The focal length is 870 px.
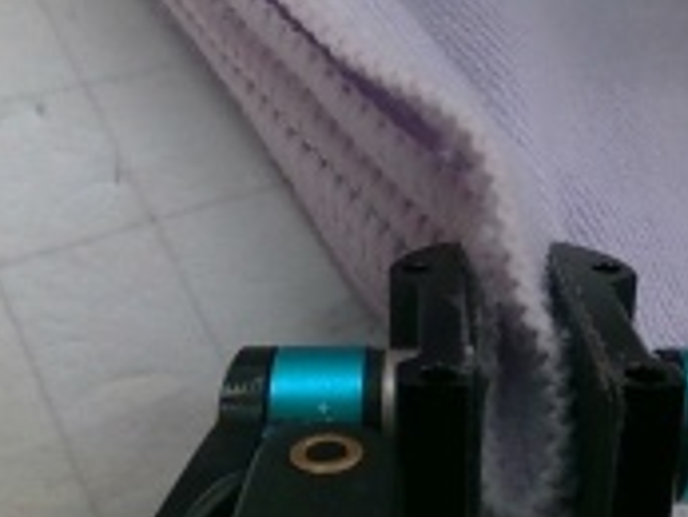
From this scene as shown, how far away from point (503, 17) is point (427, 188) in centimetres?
5.7

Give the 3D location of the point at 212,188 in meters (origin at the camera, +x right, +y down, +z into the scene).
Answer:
(-0.018, -0.009, 0.121)

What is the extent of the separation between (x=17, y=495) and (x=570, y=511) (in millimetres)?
57

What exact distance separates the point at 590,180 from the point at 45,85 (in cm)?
7.8

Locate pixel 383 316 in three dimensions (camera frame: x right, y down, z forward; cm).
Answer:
(0.5, 0.7, 10.0)

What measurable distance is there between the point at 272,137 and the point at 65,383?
0.04 m

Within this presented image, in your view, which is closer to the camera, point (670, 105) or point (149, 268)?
point (149, 268)

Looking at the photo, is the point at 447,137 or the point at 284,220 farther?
the point at 284,220

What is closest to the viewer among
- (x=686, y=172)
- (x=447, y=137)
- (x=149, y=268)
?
(x=447, y=137)

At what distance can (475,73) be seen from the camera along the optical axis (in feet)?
0.42

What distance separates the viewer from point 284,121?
0.371ft

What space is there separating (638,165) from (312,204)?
54 mm

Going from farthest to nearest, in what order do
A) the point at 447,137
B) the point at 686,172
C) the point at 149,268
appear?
1. the point at 686,172
2. the point at 149,268
3. the point at 447,137

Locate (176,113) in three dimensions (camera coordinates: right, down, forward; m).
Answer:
(-0.023, -0.021, 0.126)

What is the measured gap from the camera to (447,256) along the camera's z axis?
3.48 inches

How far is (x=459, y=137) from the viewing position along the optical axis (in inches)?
3.58

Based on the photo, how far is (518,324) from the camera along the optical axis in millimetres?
87

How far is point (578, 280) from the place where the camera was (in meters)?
0.09

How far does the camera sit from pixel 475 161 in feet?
0.30

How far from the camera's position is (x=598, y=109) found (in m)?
0.14

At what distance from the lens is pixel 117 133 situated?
0.12 metres

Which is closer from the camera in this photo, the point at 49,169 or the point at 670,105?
the point at 49,169
